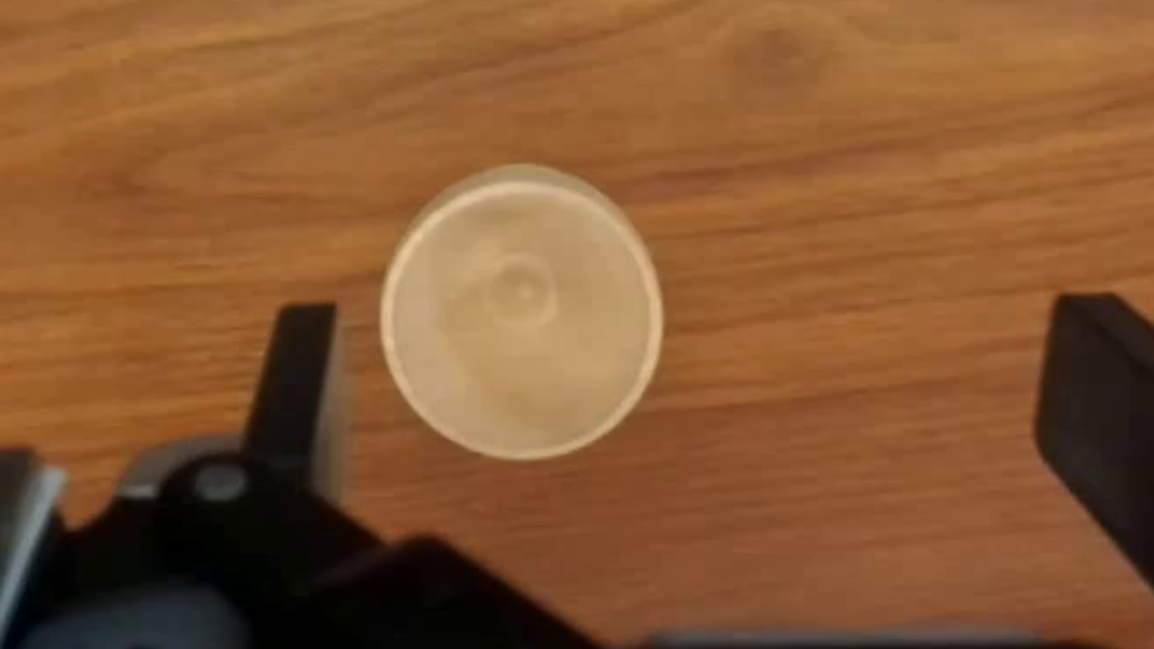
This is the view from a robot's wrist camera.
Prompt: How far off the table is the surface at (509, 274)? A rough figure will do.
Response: 7 centimetres

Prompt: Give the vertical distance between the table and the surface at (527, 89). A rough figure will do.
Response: 0 centimetres

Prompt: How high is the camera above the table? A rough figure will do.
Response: 27 centimetres

